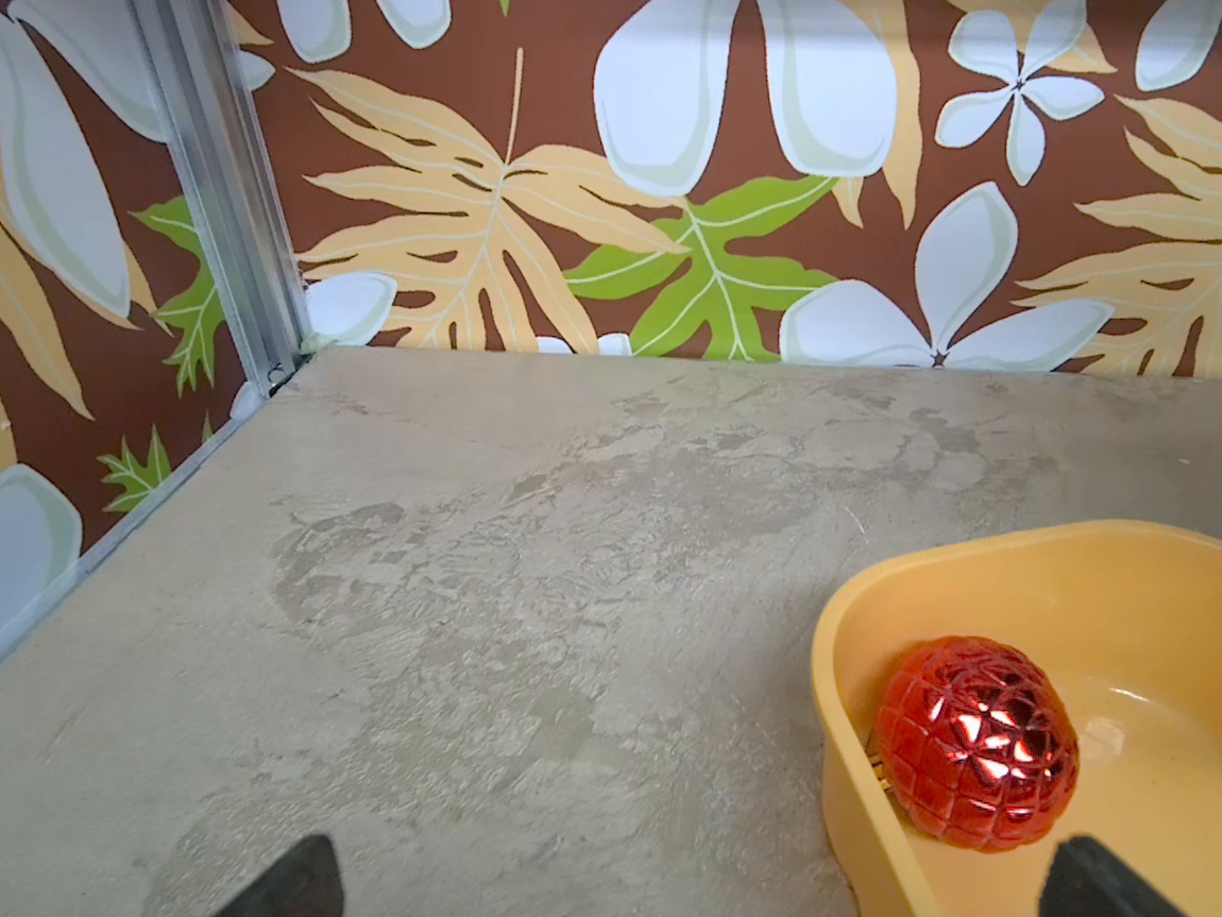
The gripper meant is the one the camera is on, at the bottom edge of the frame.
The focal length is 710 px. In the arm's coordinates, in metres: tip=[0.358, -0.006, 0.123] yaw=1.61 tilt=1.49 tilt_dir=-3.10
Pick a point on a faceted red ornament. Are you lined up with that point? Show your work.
Faceted red ornament: at (973, 719)
Spot straight below the gripper: below the image
Gap right in the image ≈ 0.077 m
Gap up in the image ≈ 0.078 m
Image right, in the arm's axes = (cos(yaw), sin(yaw)) = (cos(1.61), sin(1.61)) = (-0.039, 0.999)
Image up, in the arm's axes = (-sin(yaw), cos(yaw)) = (-0.999, -0.039)
Move = gap right * image right + gap up * image up = 0.077 * (-0.039, 0.999) + 0.078 * (-0.999, -0.039) = (-0.081, 0.074) m
Goal = tip + move = (0.358, -0.006) + (-0.081, 0.074) = (0.277, 0.068) m
Length of the move = sqrt((-0.081)^2 + 0.074^2) = 0.110 m
Lined up (within 0.02 m)? 0.110 >= 0.02, so no
